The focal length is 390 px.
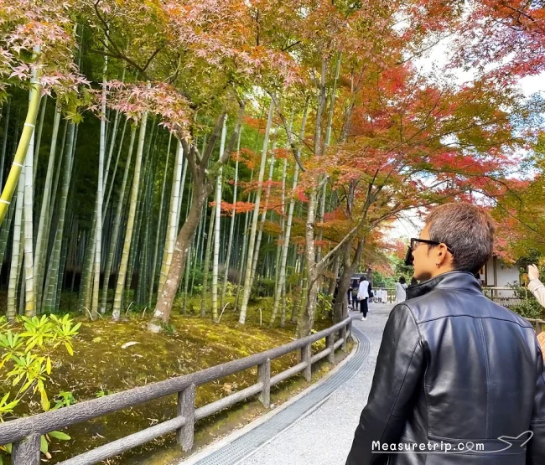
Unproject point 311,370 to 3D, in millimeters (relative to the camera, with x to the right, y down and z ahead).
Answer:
(513, 1820, 5086)

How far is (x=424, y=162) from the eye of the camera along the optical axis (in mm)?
5547

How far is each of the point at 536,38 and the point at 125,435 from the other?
527 cm

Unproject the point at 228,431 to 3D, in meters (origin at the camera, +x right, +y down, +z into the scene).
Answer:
(-0.36, 1.63, 3.16)

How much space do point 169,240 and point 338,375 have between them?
2.80 m

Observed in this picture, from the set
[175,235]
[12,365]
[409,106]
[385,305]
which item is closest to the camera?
[12,365]

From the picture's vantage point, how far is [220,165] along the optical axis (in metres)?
4.52

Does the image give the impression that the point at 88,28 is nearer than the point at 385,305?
Yes

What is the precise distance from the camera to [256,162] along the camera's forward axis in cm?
839

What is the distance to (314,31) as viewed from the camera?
4.54m

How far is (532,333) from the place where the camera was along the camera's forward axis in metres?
0.91

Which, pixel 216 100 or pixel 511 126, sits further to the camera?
pixel 511 126

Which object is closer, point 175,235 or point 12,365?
point 12,365

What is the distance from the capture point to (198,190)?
14.8ft

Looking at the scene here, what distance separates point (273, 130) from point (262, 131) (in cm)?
26

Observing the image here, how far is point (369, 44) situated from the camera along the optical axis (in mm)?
4586

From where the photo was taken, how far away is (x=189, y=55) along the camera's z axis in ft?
11.0

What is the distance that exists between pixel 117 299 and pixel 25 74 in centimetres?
335

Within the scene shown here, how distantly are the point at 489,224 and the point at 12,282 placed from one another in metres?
4.96

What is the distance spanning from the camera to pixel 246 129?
959 cm

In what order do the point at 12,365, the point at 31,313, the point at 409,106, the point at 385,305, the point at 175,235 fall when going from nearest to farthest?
the point at 12,365
the point at 31,313
the point at 175,235
the point at 409,106
the point at 385,305

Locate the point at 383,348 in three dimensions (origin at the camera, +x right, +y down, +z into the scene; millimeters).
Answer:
(259, 272, 901)

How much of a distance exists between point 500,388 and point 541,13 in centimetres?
473
